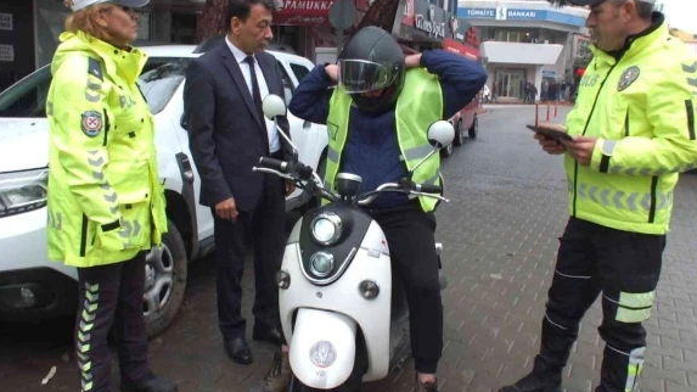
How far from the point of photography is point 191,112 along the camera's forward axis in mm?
3695

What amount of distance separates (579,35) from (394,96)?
218 ft

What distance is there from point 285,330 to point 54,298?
125 centimetres

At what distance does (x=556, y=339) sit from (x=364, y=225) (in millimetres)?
1280

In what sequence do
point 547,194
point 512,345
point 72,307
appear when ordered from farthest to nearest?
point 547,194 > point 512,345 > point 72,307

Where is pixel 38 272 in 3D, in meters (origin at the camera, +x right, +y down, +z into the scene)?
(-1.49, 0.37, 3.40)

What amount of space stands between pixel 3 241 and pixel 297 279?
1.46 m

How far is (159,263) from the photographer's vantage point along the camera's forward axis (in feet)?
13.7

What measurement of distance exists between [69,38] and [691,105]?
2.62 metres

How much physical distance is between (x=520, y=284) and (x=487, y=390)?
203cm

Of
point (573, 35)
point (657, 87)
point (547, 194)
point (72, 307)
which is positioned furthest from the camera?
point (573, 35)

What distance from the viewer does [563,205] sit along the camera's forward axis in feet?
31.2

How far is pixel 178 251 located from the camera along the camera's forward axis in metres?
4.32

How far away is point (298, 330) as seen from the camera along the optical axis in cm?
291

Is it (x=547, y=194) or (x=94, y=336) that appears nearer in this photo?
(x=94, y=336)

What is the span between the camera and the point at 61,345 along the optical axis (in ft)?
13.5

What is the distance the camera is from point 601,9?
9.81 ft

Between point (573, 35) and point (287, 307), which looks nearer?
point (287, 307)

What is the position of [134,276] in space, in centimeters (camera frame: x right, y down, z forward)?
(-104, 39, 344)

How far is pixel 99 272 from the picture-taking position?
3.18 m

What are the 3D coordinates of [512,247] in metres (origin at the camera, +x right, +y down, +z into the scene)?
(1.60, 0.50, 6.88)

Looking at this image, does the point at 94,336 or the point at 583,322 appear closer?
the point at 94,336

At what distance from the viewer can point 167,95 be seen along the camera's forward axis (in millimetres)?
4712
